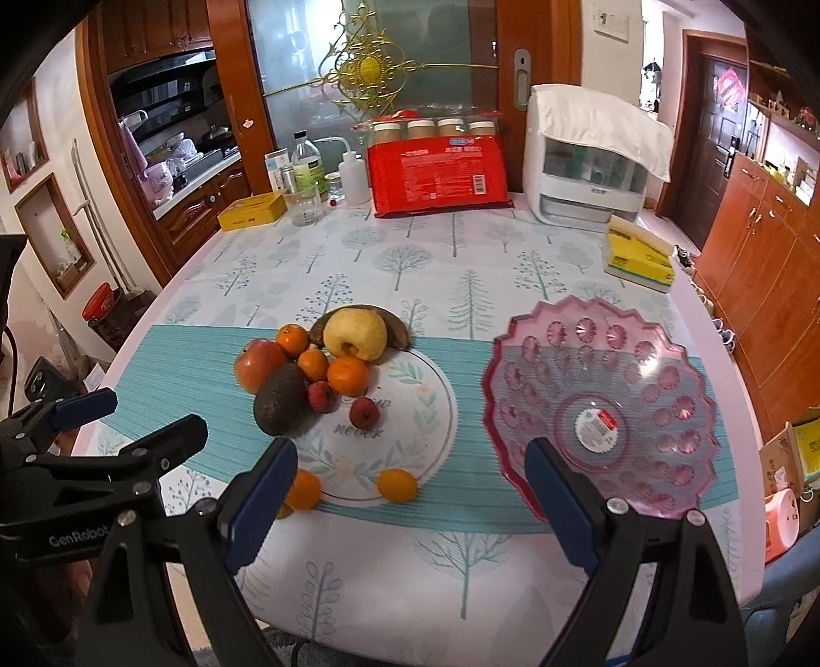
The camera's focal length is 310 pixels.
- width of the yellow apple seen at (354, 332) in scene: 7 centimeters
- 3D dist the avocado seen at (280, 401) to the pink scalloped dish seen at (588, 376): 34 centimeters
